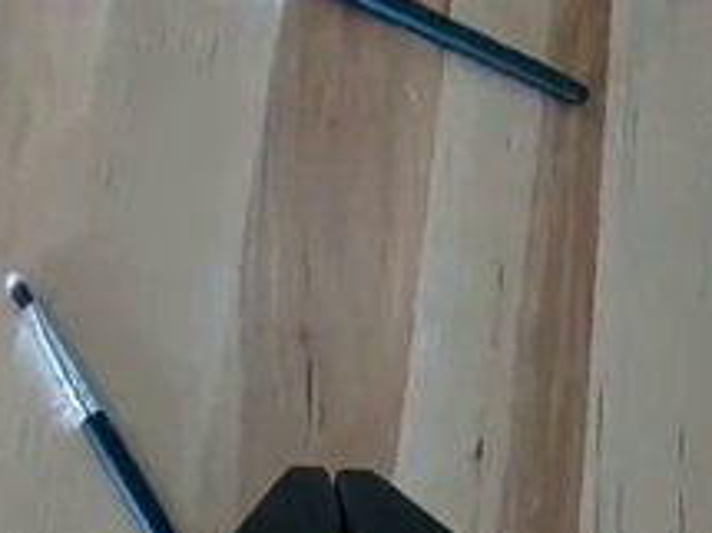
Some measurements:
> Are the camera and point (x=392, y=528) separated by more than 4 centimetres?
yes
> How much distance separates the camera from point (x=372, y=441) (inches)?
9.9 inches
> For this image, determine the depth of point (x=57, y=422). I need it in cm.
23.9 centimetres
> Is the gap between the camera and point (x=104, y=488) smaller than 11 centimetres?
no
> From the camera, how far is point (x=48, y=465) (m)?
0.235 metres
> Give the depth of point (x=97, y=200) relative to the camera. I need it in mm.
260 millimetres
